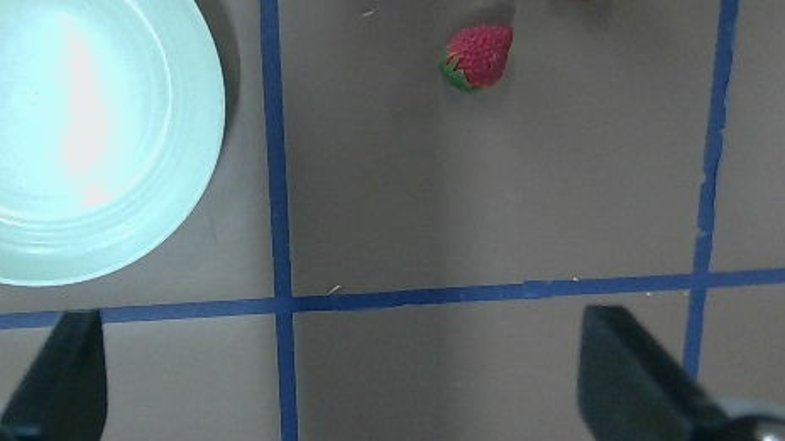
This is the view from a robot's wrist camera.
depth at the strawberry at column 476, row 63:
0.39 meters
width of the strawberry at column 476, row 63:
0.03 meters
